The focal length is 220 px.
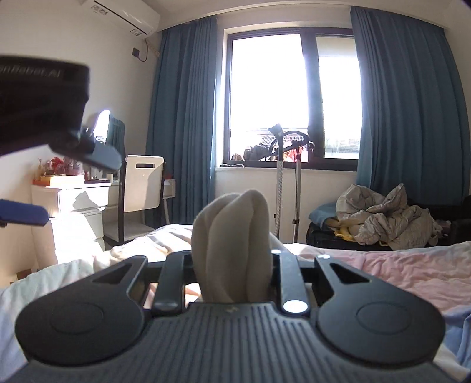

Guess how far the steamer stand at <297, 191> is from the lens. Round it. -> It's 4ft away.
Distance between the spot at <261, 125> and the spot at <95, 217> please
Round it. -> Around 5ft, point to point.
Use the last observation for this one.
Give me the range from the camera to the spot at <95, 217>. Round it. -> About 3ft.
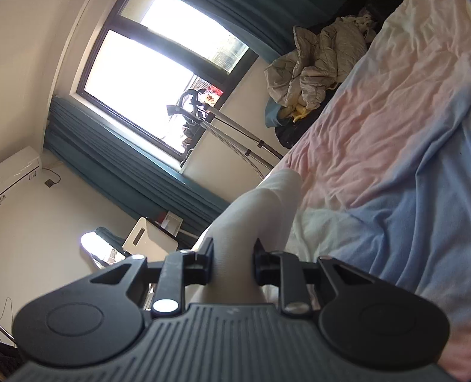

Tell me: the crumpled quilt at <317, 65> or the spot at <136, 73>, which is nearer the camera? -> Should be the crumpled quilt at <317, 65>.
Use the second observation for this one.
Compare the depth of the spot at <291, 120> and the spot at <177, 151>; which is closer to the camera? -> The spot at <291, 120> is closest.
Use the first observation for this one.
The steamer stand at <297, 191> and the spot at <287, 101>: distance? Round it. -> Straight line: 3ft.
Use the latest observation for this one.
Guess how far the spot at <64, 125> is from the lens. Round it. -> The camera is 5ft from the spot at <64, 125>.
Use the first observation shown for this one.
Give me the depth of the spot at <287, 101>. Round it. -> Depth: 6ft.
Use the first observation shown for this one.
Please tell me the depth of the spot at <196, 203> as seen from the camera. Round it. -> The depth is 6ft.
